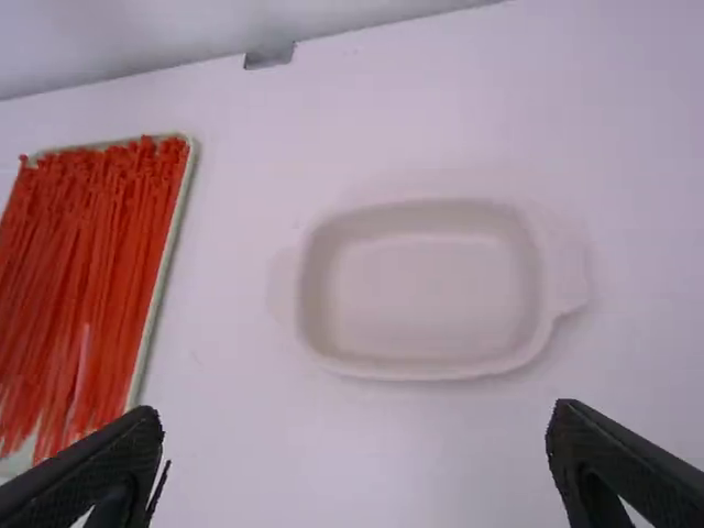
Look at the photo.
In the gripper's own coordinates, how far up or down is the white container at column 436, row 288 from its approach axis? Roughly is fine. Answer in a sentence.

The gripper should go 4 inches down.

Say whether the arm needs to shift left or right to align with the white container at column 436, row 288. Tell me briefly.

The white container at column 436, row 288? right.

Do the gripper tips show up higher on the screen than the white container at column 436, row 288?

No.

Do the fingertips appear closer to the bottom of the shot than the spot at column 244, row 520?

No.

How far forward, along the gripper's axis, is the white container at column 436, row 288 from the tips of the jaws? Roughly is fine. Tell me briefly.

Looks like 10 inches.

